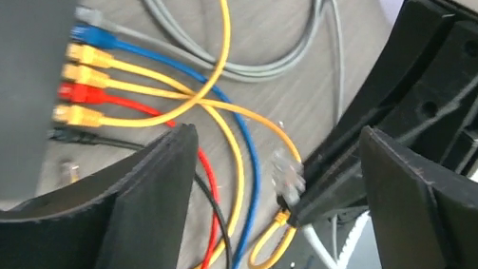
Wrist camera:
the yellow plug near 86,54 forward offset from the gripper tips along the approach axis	10.5 cm
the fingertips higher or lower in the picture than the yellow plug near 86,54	lower
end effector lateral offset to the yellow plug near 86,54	left 13.8 cm
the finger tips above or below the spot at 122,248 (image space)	above
